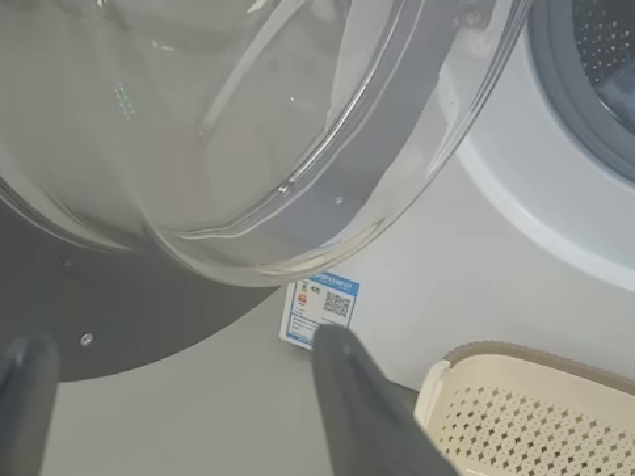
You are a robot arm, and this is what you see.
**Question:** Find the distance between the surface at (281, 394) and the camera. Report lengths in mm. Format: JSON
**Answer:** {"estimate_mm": 638}

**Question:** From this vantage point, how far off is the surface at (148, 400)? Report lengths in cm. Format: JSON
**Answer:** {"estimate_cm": 60.4}

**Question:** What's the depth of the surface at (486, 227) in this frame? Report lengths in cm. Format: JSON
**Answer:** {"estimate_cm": 57.5}

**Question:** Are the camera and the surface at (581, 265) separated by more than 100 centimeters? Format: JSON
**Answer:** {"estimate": false}

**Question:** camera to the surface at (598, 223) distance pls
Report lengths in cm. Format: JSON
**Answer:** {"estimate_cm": 54.2}

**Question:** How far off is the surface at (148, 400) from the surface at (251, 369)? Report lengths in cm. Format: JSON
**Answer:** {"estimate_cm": 11.0}

